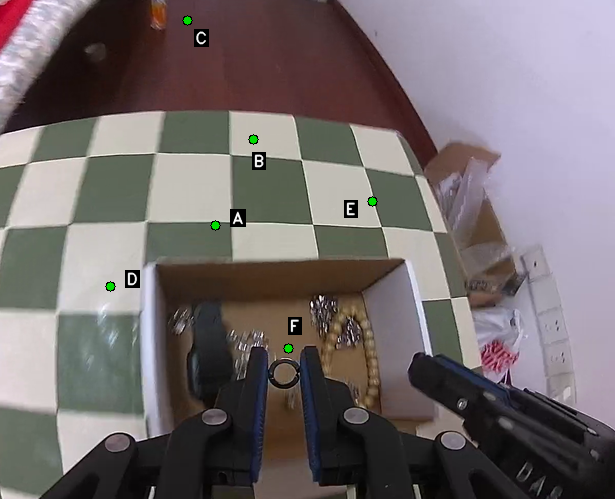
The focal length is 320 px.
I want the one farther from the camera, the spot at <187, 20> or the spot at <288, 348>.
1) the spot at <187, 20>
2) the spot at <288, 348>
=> 1)
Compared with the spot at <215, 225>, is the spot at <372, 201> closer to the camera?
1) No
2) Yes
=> 1)
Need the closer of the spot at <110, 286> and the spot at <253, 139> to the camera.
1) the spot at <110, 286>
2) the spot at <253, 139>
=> 1)
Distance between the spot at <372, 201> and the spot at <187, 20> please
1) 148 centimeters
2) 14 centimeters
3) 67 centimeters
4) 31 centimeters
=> 1)
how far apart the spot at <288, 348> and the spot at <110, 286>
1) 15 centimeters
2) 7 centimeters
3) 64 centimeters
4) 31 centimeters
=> 1)
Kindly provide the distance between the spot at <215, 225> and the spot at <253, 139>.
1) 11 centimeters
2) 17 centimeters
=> 1)
